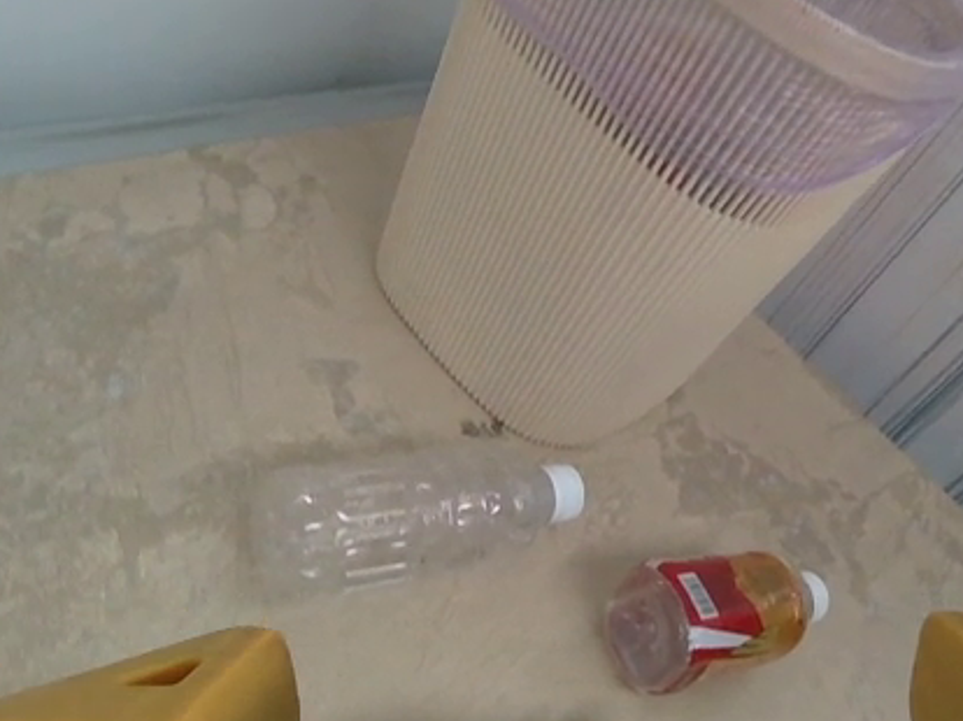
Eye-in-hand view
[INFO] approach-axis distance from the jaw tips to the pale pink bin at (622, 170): 13.2 in
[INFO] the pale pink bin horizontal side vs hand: right
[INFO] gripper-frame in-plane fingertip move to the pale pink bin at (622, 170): 0.5 in to the right / 1.8 in down
